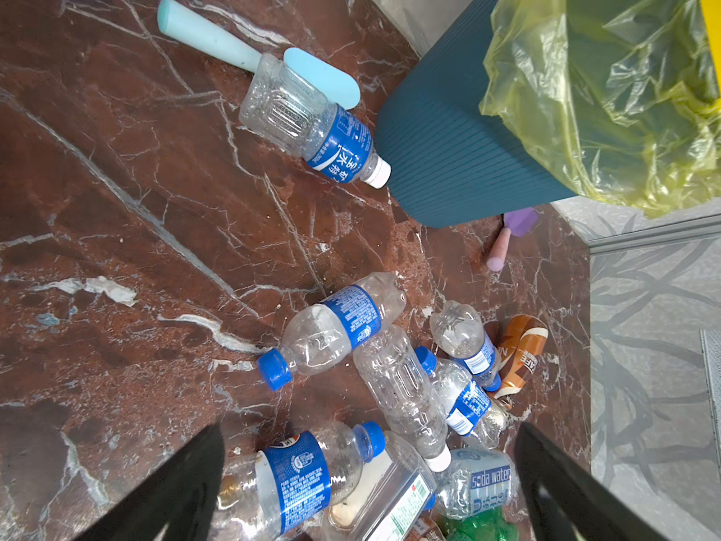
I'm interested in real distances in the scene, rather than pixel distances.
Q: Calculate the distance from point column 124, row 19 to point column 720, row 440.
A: About 37.0 inches.
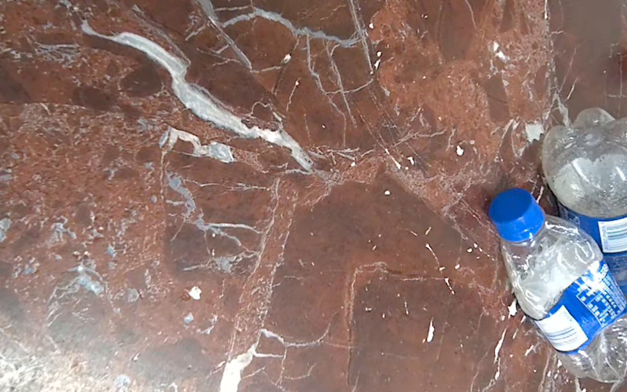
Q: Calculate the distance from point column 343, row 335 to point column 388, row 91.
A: About 5.4 inches.
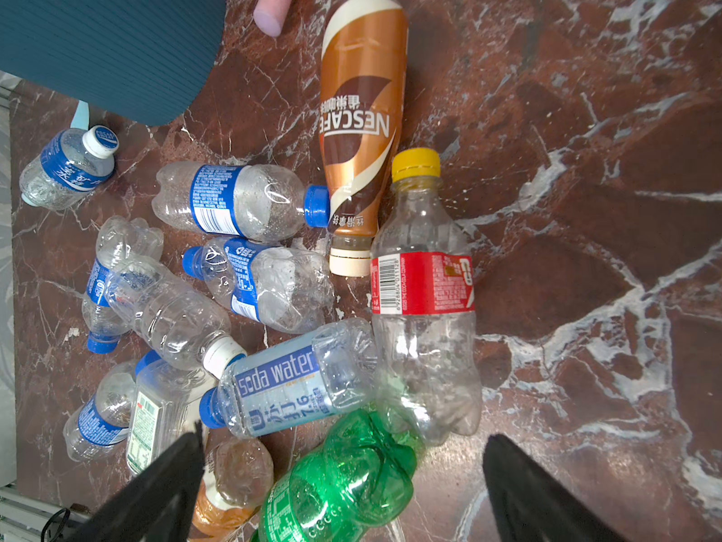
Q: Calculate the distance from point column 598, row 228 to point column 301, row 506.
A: About 9.4 inches.
